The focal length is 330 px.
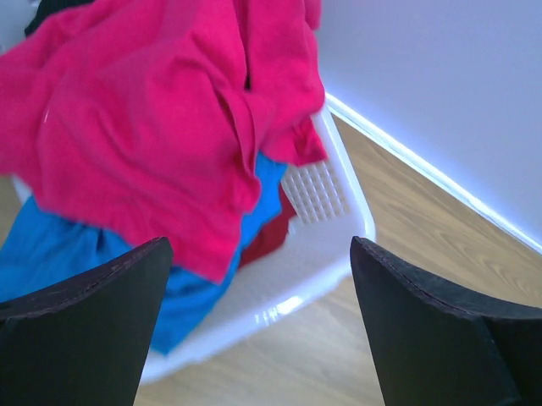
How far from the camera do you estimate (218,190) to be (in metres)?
0.256

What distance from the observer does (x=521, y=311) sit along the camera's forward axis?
0.214 feet

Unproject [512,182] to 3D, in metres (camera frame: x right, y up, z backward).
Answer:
(0.335, 0.036, -0.458)

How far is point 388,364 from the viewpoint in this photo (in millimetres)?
105

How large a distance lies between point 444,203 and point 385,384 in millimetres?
440

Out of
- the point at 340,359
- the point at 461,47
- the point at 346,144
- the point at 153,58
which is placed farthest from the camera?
the point at 346,144

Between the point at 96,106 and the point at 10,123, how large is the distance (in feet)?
0.192

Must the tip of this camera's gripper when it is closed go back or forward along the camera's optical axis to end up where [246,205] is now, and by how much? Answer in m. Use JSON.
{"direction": "forward", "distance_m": 0.125}

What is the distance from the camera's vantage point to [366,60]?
38.7cm

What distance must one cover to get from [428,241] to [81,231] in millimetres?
426

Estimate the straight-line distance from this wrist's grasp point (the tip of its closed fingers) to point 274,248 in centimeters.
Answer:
22.0

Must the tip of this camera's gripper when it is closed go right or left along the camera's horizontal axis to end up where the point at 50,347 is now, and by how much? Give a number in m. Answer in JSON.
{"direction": "left", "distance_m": 0.042}

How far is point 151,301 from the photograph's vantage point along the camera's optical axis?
128 mm

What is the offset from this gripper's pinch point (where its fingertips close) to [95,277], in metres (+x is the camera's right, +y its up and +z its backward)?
(-0.047, -0.004, 0.053)

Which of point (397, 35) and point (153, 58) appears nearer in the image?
point (153, 58)

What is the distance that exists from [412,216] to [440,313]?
1.391 ft

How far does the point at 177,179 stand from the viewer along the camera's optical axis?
23.0 cm

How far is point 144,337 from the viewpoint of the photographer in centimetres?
12.1

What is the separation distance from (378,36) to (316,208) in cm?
19.5

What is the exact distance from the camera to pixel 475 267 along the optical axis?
0.488m

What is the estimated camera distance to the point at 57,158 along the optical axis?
21.6cm

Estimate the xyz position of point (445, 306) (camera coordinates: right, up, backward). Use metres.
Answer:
(0.038, -0.022, -0.072)

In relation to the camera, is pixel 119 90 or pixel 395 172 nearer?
pixel 119 90

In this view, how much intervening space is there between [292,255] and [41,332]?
0.971 feet

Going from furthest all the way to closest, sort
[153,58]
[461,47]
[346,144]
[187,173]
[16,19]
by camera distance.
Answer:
[346,144] → [461,47] → [16,19] → [187,173] → [153,58]

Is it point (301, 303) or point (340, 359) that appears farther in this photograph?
point (340, 359)

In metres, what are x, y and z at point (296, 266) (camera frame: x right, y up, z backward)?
(0.023, -0.058, -0.331)
